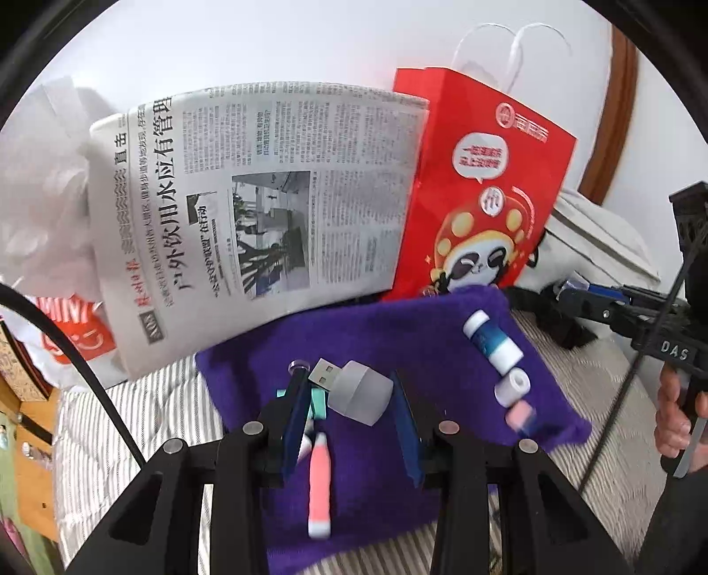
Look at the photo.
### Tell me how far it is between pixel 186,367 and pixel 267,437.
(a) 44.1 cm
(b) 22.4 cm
(b) 22.4 cm

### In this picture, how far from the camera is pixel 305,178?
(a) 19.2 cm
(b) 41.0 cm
(a) 19.2 cm

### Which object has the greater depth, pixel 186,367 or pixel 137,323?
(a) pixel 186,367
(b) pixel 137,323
(a) pixel 186,367

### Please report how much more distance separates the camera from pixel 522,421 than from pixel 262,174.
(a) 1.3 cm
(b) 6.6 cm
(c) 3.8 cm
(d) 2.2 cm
(c) 3.8 cm

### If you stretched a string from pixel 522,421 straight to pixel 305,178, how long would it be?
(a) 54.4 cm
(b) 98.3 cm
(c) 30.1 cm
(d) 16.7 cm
(c) 30.1 cm

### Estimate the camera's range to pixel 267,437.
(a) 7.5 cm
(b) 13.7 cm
(a) 7.5 cm

